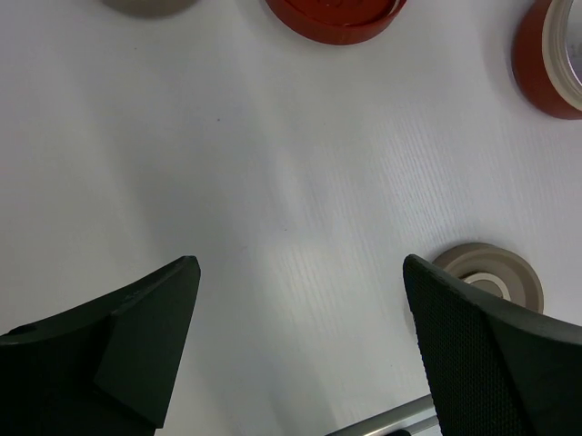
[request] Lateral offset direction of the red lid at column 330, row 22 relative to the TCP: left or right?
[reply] Right.
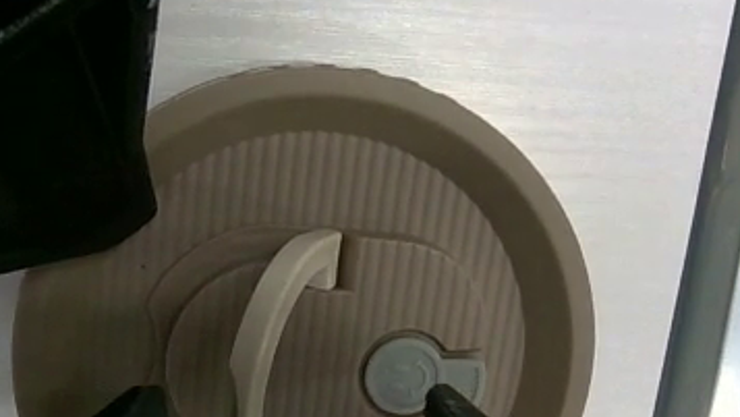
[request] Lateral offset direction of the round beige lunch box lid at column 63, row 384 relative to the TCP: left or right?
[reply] Left.
